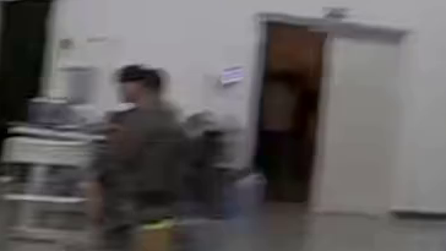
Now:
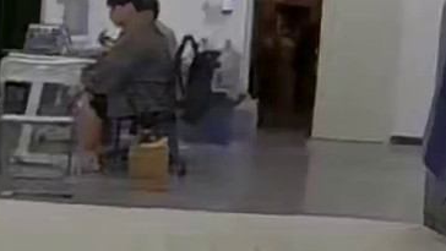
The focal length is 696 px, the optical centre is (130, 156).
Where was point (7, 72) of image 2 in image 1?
[14, 150]
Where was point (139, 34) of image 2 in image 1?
[147, 113]
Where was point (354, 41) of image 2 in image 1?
[356, 112]
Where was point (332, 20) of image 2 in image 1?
[335, 95]
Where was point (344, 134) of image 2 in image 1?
[344, 207]
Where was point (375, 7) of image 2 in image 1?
[378, 79]
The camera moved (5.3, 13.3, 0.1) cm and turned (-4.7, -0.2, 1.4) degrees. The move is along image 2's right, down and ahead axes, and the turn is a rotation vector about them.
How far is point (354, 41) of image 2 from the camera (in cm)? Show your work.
Same point in image 1: (356, 112)
Lens distortion: too large to triangulate
Depth by eye ≈ 719.2 cm
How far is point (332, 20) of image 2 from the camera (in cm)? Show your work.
Same point in image 1: (335, 95)
Lens distortion: too large to triangulate
Depth by eye ≈ 715.7 cm
